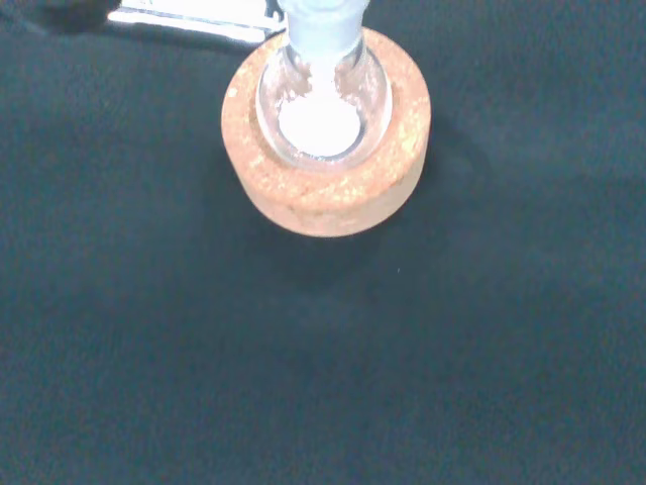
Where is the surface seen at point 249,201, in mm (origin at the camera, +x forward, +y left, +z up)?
(254, 31, 17)

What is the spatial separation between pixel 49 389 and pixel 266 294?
0.287 feet

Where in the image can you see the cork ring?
(326,207)

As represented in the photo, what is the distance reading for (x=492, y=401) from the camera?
0.728 feet

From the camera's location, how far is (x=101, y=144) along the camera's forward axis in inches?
10.50

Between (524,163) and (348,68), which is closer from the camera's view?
(348,68)

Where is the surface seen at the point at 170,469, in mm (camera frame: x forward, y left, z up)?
(220, 55, -80)

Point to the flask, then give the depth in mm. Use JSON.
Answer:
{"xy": [321, 119], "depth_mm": 221}

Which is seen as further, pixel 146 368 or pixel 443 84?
pixel 443 84

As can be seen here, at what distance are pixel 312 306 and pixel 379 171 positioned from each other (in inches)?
2.29

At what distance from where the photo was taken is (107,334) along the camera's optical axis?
0.24 metres

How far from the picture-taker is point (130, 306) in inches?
9.51

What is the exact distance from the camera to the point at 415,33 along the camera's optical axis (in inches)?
10.88

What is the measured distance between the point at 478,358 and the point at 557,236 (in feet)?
0.19

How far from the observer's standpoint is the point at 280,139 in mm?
225

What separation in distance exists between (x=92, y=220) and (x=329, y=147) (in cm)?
10.5

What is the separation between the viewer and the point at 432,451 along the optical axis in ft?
0.71

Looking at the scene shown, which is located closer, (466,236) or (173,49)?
(466,236)

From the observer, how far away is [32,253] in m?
0.25
